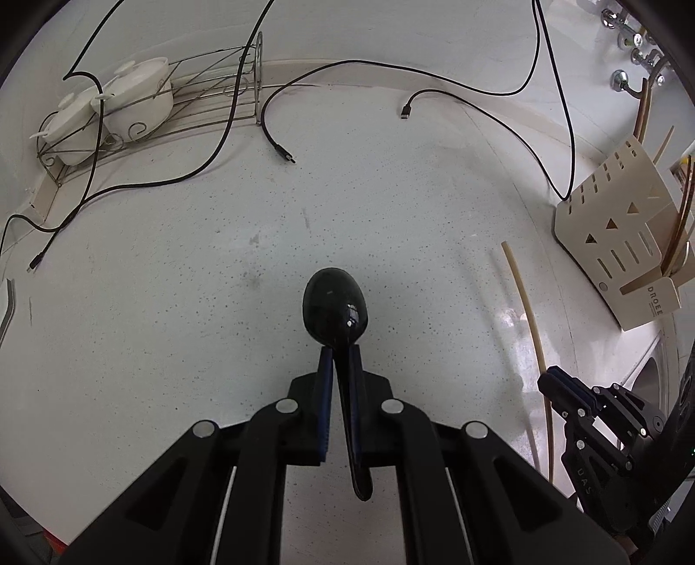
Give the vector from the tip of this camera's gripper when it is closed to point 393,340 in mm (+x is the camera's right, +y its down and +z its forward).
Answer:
(34, -1, 47)

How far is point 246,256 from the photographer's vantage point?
18.4 centimetres

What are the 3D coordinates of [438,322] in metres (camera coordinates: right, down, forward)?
(0.070, 0.023, 0.187)

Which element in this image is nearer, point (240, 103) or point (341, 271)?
point (341, 271)

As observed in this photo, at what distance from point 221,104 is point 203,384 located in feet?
1.006

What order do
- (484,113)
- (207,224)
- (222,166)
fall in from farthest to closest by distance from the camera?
(484,113), (222,166), (207,224)

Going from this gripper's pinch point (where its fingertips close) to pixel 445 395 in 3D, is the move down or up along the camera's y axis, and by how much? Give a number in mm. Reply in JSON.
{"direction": "down", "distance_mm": 39}

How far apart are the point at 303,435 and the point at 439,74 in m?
0.443

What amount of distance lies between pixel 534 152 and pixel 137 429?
595 mm

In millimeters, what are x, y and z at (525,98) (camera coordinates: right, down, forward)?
(324, -344, 296)

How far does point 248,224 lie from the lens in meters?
0.192

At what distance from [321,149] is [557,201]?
328 millimetres

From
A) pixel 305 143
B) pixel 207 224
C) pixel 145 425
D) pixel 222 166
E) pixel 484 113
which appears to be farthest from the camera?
pixel 484 113

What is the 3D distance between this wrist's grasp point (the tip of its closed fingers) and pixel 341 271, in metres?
0.045

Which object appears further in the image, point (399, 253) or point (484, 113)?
point (484, 113)

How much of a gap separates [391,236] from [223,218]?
0.441ft

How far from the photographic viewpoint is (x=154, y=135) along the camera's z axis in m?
0.216

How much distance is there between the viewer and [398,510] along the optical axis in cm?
13.6

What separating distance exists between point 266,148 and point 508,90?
410mm

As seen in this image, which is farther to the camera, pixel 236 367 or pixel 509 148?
pixel 509 148

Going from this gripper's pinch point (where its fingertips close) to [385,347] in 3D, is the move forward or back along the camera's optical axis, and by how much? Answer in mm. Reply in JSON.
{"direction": "forward", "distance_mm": 45}

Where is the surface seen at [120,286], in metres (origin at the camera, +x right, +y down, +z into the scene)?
(-0.180, -0.004, 0.160)

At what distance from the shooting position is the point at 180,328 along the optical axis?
0.159m

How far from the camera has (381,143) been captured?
24.4 cm

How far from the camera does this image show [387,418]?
2.91 inches

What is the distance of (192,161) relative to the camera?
0.684ft

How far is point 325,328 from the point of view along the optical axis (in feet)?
0.396
